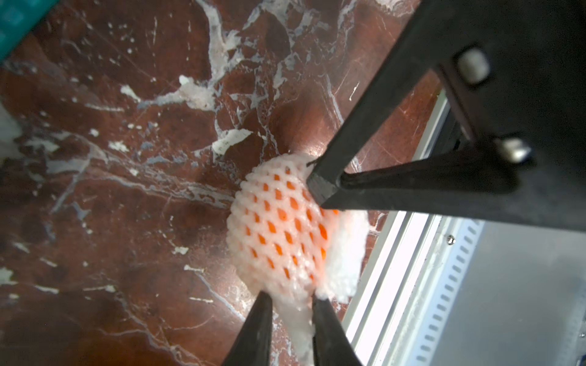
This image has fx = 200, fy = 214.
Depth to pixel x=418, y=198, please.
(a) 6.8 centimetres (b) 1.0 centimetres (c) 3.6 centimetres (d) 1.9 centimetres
a
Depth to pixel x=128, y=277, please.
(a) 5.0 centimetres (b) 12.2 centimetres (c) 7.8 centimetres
b
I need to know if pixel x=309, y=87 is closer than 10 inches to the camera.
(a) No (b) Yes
b
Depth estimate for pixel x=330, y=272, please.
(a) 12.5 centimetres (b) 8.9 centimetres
b
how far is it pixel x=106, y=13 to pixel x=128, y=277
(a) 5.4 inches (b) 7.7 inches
a
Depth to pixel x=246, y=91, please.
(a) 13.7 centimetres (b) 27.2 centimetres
a
